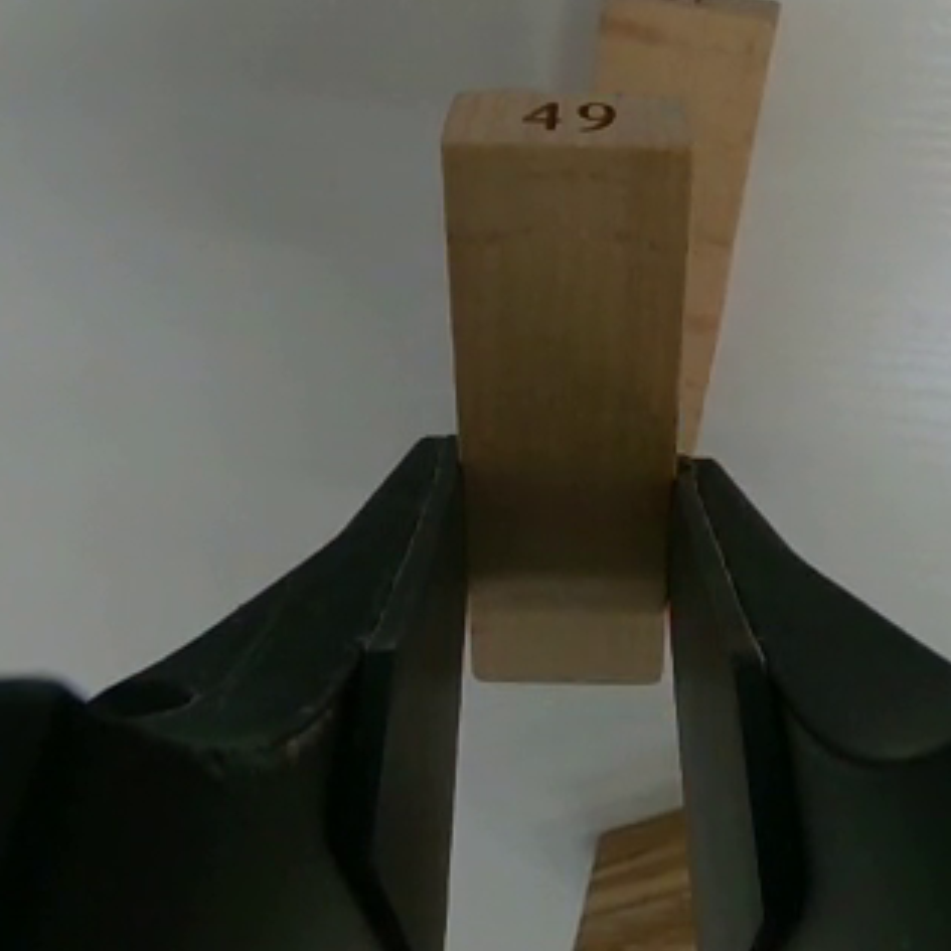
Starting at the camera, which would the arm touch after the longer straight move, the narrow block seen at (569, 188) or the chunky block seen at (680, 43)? The chunky block.
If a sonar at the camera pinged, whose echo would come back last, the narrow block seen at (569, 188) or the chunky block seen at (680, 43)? The chunky block.
